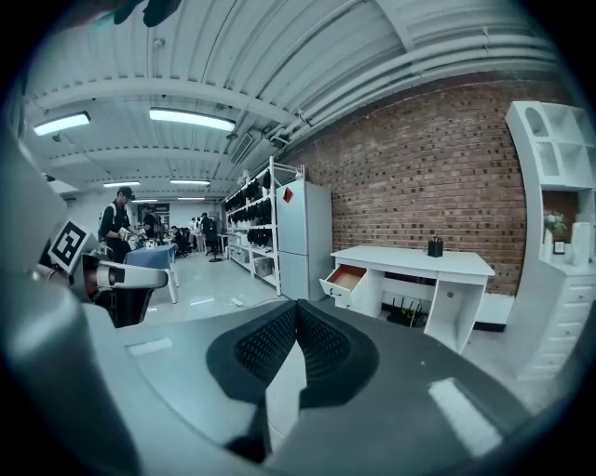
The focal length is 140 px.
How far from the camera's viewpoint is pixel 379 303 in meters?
1.32

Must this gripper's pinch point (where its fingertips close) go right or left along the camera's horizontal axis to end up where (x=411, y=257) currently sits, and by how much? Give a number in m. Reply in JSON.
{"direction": "right", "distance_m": 0.888}

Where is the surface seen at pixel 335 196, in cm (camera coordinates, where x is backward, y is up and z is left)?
(-187.7, 49.4, -51.6)

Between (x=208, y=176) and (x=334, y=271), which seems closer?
(x=334, y=271)

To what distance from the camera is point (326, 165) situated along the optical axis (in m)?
1.95

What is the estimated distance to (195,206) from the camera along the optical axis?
5231 millimetres

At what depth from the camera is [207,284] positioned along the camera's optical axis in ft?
7.44

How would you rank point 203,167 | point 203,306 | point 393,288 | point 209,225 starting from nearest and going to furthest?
point 393,288 → point 203,306 → point 203,167 → point 209,225

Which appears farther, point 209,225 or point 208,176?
point 209,225

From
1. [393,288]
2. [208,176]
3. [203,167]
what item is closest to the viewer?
[393,288]

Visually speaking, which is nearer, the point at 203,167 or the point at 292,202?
the point at 292,202

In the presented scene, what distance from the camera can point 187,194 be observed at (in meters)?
4.88

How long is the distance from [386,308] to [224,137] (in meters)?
3.95

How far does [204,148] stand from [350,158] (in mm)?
3176

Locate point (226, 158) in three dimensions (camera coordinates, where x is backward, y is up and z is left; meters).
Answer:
(-3.195, 1.927, 1.864)

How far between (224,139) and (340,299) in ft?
11.42

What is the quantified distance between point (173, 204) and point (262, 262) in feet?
17.62

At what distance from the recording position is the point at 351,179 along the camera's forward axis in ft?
5.47

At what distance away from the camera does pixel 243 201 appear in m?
2.81

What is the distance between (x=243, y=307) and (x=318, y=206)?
62.18 inches

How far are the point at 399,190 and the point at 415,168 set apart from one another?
0.899 feet

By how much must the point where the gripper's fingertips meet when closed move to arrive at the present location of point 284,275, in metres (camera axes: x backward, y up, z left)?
(-1.726, -0.529, 0.179)

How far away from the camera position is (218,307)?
1.58 meters

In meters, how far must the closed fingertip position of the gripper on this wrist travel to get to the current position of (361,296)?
1.17

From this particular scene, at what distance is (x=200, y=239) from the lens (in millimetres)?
5516

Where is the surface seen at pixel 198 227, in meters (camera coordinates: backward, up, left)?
(-5.483, 0.221, 4.406)

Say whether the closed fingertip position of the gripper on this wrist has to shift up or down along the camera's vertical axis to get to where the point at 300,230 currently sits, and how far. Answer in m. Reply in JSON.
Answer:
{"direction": "up", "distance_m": 0.078}
